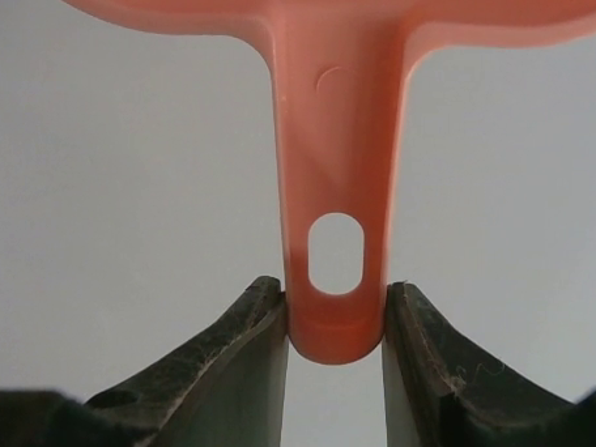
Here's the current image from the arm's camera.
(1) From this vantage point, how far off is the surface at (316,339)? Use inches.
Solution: Approximately 5 in.
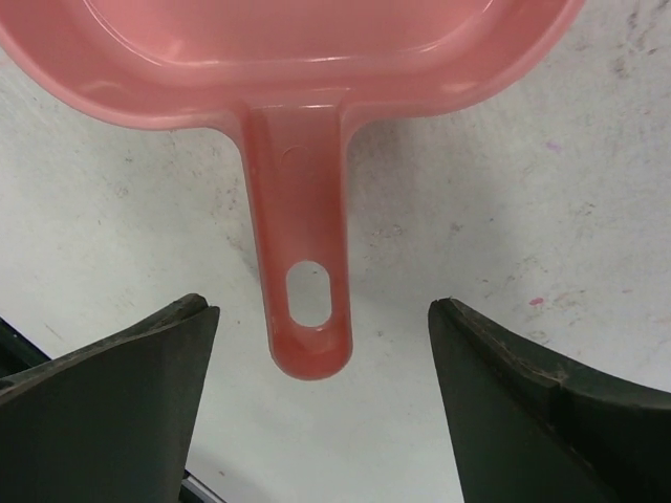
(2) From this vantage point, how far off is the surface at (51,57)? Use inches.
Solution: Approximately 4 in.
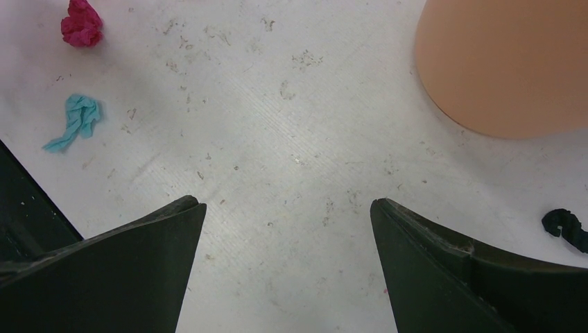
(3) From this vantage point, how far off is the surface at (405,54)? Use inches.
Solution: Approximately 14 in.
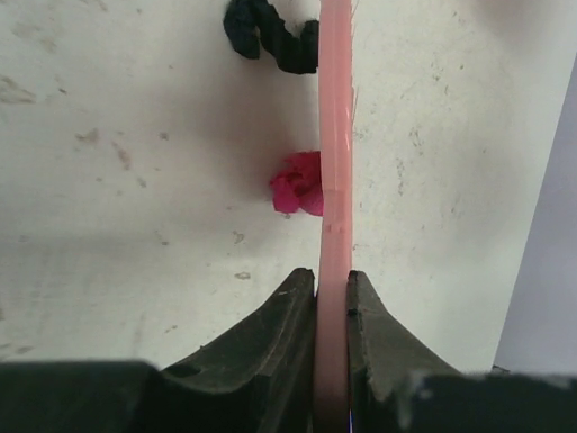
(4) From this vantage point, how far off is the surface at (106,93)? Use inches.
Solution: Approximately 8 in.
